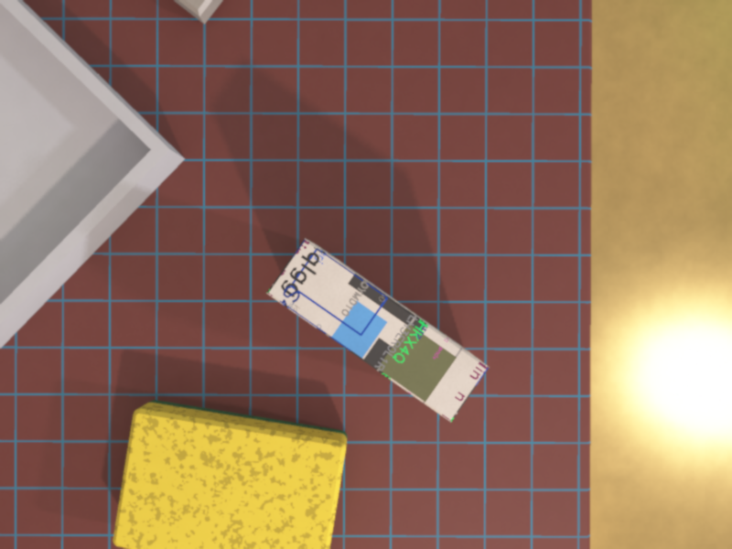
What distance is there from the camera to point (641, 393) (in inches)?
39.31

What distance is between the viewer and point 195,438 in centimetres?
32.4

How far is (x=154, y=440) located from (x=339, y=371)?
0.313ft

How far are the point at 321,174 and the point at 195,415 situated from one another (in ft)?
0.445

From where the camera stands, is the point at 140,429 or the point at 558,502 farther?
the point at 558,502

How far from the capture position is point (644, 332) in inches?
39.30

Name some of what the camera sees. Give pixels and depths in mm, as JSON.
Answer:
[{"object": "box", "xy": [378, 329], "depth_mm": 274}]

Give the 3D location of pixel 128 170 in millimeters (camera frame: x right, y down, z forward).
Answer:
(-121, -53, 346)

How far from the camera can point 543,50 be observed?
13.72 inches

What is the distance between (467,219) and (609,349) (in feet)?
2.400

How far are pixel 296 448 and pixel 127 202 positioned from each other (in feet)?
0.476

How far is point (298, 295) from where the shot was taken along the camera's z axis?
0.274 metres

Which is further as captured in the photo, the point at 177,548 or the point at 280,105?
the point at 280,105

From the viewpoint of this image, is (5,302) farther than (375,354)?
Yes

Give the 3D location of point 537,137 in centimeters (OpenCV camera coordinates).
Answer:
(8.8, -7.0, 34.9)

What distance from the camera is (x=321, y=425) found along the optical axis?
13.74 inches

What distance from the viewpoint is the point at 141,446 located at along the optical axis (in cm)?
32.4

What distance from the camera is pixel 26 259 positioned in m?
0.346
